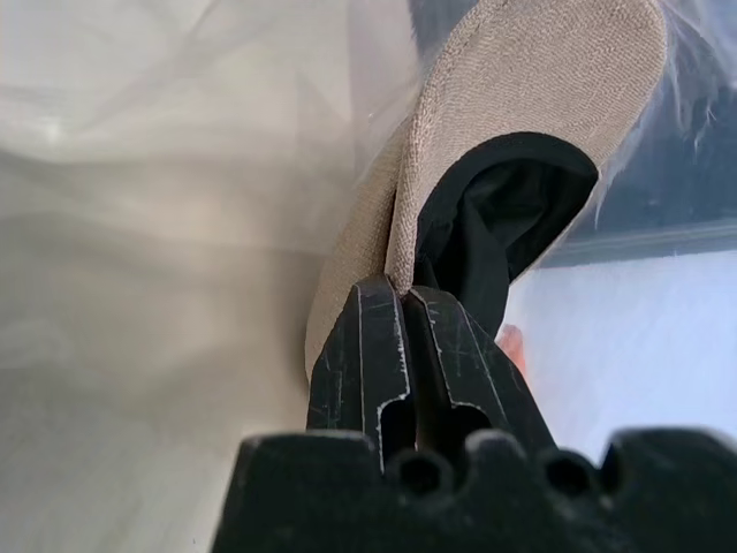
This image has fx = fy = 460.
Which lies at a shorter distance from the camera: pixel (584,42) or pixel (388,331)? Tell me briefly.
Looks like pixel (388,331).

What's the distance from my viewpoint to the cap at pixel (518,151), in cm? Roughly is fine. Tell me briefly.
16 centimetres, roughly.

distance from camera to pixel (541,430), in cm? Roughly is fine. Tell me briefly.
Roughly 6 centimetres.

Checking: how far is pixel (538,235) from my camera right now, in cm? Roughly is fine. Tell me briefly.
Depth: 20 centimetres.

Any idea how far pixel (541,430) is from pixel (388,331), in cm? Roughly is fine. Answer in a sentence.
That's roughly 3 centimetres.

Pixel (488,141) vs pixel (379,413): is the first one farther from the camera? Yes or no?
yes

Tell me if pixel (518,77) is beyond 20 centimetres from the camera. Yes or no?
no

